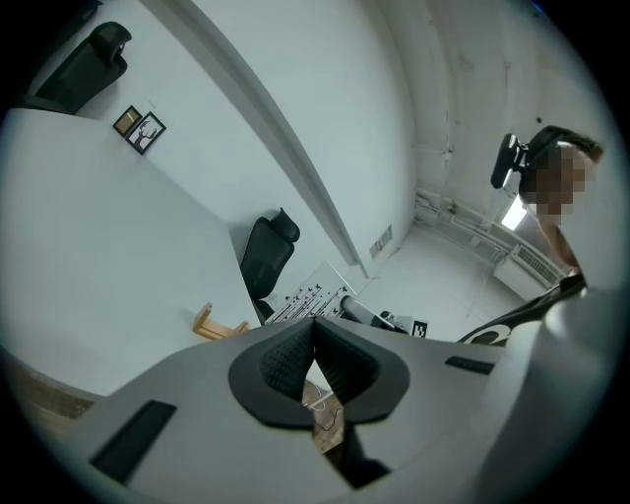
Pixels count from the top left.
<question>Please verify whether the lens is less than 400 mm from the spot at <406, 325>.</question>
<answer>yep</answer>
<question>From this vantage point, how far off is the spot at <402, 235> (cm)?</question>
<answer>I'd say 252 cm.</answer>
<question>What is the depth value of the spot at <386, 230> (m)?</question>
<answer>Close to 2.03 m.</answer>
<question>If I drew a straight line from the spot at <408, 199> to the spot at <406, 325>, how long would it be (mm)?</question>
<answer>Roughly 2384 mm in a straight line.</answer>
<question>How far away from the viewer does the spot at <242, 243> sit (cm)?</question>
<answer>Around 107 cm.</answer>
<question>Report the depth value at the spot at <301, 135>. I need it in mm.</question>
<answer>Depth: 767 mm.</answer>
